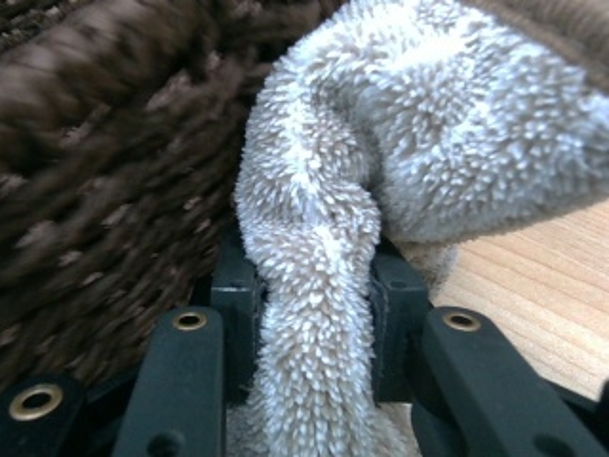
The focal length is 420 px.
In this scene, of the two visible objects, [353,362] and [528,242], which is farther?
[528,242]

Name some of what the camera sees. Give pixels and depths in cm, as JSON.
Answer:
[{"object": "cloth", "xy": [432, 122], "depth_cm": 8.0}]

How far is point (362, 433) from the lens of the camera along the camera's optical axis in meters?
0.073

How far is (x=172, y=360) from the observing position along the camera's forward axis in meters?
0.059

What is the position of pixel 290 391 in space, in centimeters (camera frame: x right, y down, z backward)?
(-0.3, 2.8, -7.2)

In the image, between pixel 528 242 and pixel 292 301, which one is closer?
pixel 292 301

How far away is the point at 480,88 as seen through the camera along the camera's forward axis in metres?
0.076

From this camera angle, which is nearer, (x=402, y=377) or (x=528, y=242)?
(x=402, y=377)

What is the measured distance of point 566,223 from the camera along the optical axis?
0.570 ft

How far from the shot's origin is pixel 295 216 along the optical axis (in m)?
0.082

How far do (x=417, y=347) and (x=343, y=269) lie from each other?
19 mm

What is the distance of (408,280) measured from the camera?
0.079 metres

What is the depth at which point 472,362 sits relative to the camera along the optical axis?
6.3 centimetres

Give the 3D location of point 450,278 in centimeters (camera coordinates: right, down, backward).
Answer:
(5.5, 1.9, -16.3)

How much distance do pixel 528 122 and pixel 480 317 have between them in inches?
1.32

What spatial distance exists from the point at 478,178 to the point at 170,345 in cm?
6.0

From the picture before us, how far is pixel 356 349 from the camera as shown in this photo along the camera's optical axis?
76 mm
